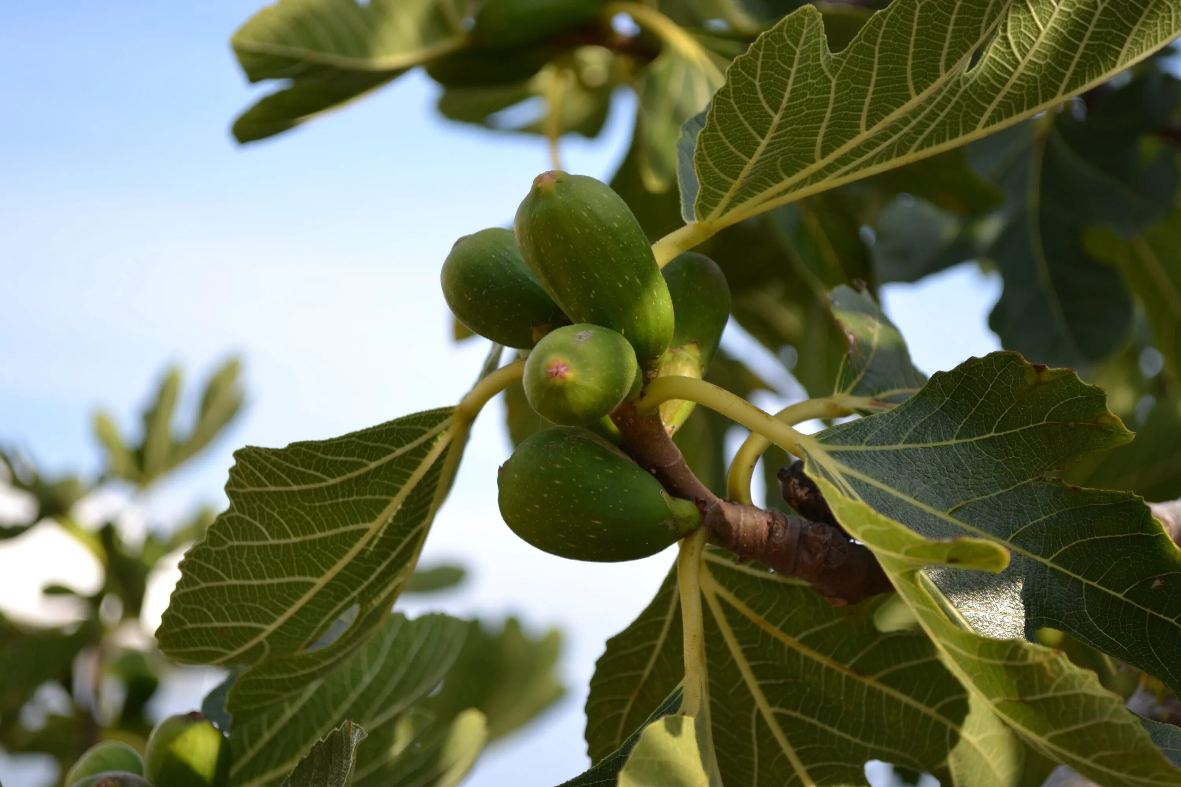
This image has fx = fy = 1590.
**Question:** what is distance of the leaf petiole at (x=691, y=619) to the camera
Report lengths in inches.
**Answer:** 15.5

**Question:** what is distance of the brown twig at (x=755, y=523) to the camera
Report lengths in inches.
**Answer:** 15.8

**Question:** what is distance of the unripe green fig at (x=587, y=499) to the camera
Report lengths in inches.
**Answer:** 14.7

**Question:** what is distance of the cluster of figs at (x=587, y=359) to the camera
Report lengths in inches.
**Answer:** 14.1

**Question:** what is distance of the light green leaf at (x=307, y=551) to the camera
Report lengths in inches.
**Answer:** 16.8

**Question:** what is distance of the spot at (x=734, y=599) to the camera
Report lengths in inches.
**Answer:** 17.7

